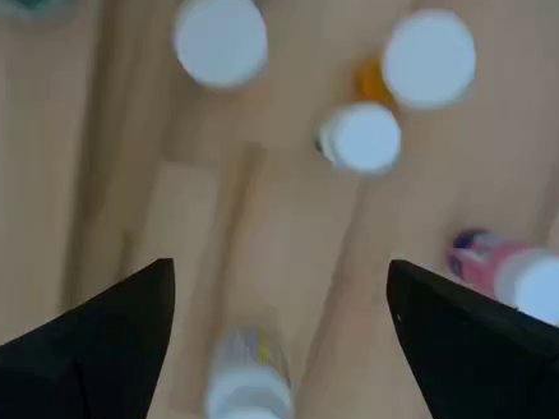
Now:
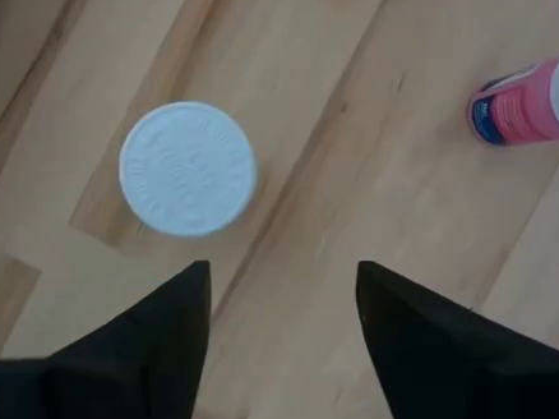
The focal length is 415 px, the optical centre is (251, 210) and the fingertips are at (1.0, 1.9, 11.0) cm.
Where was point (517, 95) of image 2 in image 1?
[476, 272]
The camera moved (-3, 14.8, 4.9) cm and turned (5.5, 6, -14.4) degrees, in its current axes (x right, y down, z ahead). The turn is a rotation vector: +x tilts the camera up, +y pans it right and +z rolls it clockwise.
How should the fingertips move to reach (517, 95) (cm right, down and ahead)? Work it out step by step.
Match in image 1: (476, 272)
Lens distortion: small
Without the rotation = (476, 272) rotated by (-5.5, -6, 14.4) degrees = (401, 357)
Shift in y = 357 − 95 = 262 px
Pixels from centre = 357 − 210 = 147 px
Depth = (focal length × move down − pixels from centre × move ahead) / shift = (415 × 14.8 − 147 × 4.9) / 262 = (6142 − 720.3) / 262 = 5421.7 / 262 = 20.7 cm
Right of the camera ≈ 13.4 cm
Down from the camera ≈ -5.9 cm
From the fingertips = (right, down, depth) − fingertips = (13.4, -5.9, 20.7) − (1.0, 1.9, 11.0) = (12.4, -7.8, 9.7) cm
Is that point where the fingertips would close? no
